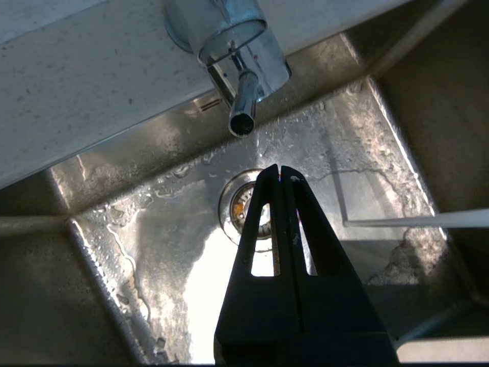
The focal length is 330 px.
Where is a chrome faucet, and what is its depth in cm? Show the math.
Location: (218, 28)
Opposite edges: (205, 68), (268, 28)
Apparent span = √((268 − 205)² + (68 − 28)²) = 75 px
Real span ≈ 4.0 cm
Distance = focal length × real span ÷ apparent span = 330 × 4.0 ÷ 75 = 17.6 cm
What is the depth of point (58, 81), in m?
0.23
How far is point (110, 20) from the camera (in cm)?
23.0
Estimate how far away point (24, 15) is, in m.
0.21
